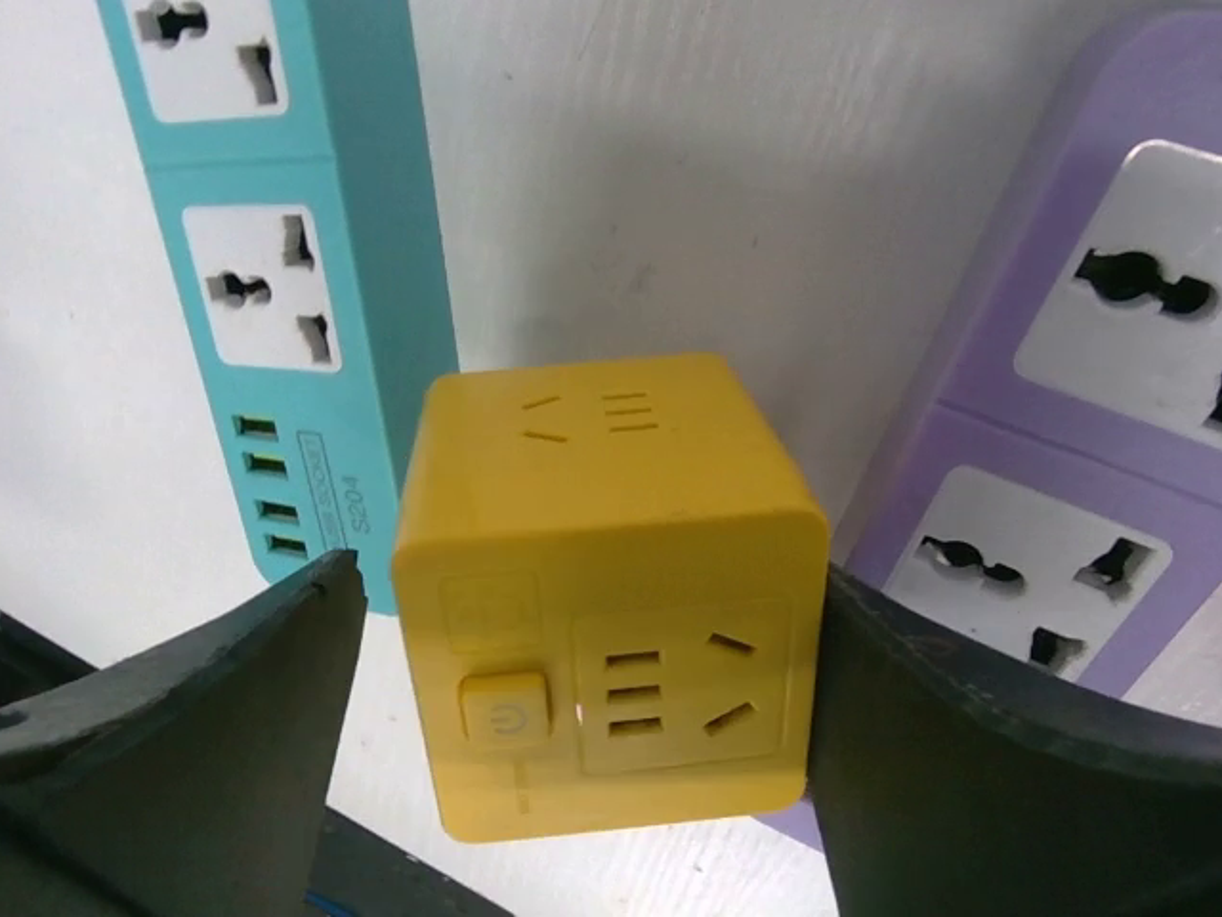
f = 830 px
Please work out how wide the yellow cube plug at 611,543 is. About 56 mm.
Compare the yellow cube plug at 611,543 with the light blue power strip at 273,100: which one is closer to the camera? The yellow cube plug.
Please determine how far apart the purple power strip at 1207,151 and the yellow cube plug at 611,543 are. About 85 mm.
